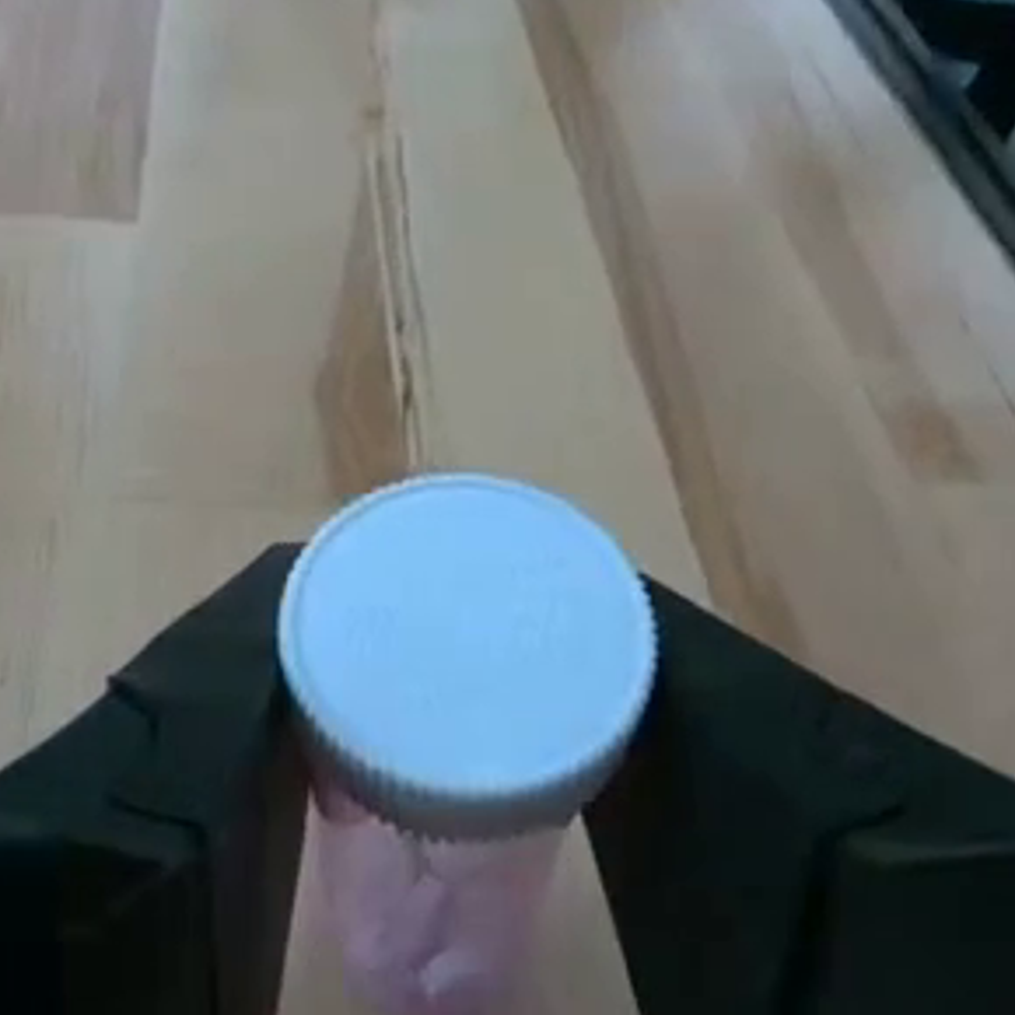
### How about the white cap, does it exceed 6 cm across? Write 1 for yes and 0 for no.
0

